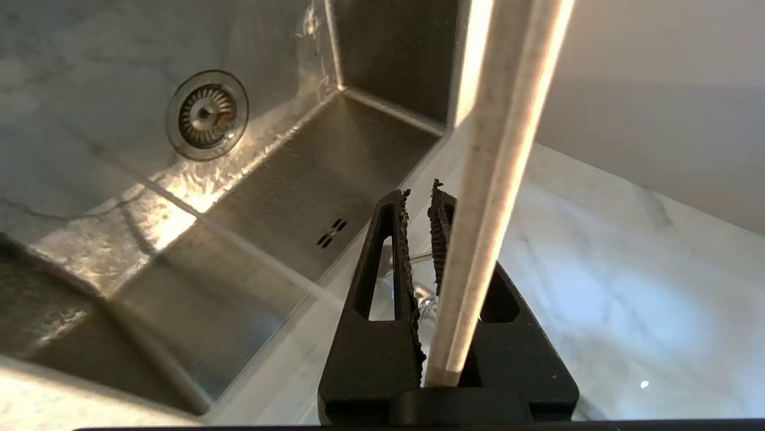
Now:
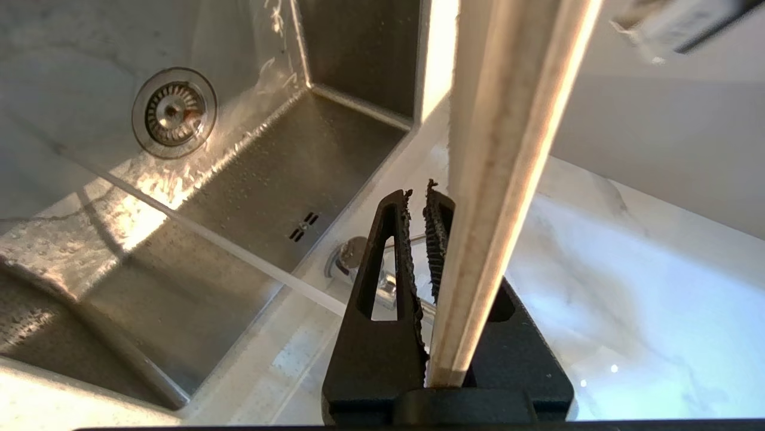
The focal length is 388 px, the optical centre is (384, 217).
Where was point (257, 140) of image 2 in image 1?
[288, 143]
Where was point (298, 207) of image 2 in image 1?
[326, 212]
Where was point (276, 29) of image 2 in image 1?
[310, 31]
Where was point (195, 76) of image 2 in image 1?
[229, 78]
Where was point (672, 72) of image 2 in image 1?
[730, 78]
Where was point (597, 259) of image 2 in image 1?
[638, 276]
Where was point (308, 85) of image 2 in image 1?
[340, 88]
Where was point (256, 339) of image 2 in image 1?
[281, 346]
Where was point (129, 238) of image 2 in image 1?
[161, 238]
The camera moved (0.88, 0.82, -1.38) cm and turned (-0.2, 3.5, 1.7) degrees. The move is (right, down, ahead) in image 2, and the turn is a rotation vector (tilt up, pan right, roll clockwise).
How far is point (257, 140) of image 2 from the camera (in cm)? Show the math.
In image 1: (288, 143)
Lens distortion: small
With the camera's turn undone = (288, 143) rotated by (0.2, -3.5, -1.7) degrees = (260, 144)
Shift in y = 144 - 140 = 4 px, too small to triangulate
Depth by eye ≈ 60.5 cm
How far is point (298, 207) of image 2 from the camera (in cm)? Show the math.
In image 1: (326, 212)
Lens distortion: small
With the camera's turn undone = (326, 212) rotated by (0.2, -3.5, -1.7) degrees = (301, 213)
Shift in y = 213 - 207 = 6 px, too small to triangulate
Depth by eye ≈ 54.7 cm
